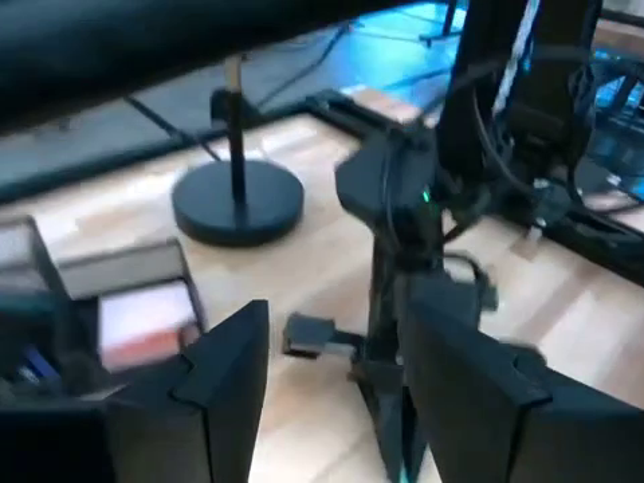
[request] Is pixel (40,203) nearer the camera than pixel (246,448) is?
[reply] no
[request] Tell me how far into the scene pixel (542,50) sits, measured from the camera. Measure in cm.
[reply] 41.0 centimetres
[request] Depth of pixel (507,417) from the viewer? Measure in cm.
[reply] 6.3 centimetres
[request] Estimate the distance from the camera to pixel (459,403). Measure in cm.
[reply] 7.7 centimetres
[request] Distance of pixel (340,313) from the lens? Measure in cm.
[reply] 40.2 centimetres
[request] Between pixel (542,50) and pixel (358,252), what's the distance? Measure in cm.
[reply] 25.7 centimetres
[request] Can you estimate how far pixel (459,403) is from pixel (246,448)? Measure in cm.
[reply] 4.0 centimetres
[request] How far away from the viewer does pixel (358,252) sit? Measure in cm.
[reply] 47.2 centimetres
